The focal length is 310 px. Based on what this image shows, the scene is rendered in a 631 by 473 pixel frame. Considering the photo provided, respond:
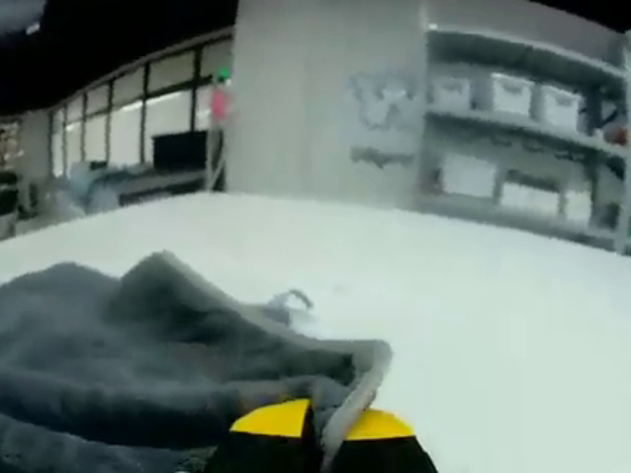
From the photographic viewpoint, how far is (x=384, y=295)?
1.059 ft

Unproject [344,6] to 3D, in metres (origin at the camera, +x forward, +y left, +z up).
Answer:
(2.217, -0.250, 2.037)

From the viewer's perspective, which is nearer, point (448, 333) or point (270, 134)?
point (448, 333)

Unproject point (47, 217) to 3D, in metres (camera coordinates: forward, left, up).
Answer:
(2.305, 2.685, 0.257)

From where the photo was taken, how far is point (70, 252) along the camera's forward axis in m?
0.400

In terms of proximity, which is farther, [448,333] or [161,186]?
[161,186]

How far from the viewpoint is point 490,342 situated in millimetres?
233

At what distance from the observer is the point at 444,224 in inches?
28.28

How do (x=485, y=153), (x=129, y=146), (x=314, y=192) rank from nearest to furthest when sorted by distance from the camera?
(x=485, y=153) → (x=314, y=192) → (x=129, y=146)

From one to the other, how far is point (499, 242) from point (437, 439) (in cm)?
56.5

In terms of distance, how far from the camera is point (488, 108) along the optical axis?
1.591 meters

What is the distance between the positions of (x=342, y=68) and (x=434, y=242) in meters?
2.324

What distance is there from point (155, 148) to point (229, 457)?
4251mm

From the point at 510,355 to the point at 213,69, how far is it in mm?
4125

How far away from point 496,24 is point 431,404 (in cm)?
293.8

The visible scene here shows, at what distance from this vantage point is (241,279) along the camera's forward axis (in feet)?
1.128

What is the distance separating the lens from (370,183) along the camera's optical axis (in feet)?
8.370

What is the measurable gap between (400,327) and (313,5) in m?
2.959

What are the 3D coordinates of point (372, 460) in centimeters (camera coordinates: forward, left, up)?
(6.7, -1.5, -5.9)

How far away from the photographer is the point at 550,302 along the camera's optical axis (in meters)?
0.305

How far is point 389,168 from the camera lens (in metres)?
2.475

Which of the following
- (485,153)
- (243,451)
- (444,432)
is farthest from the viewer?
(485,153)

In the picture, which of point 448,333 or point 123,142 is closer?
point 448,333
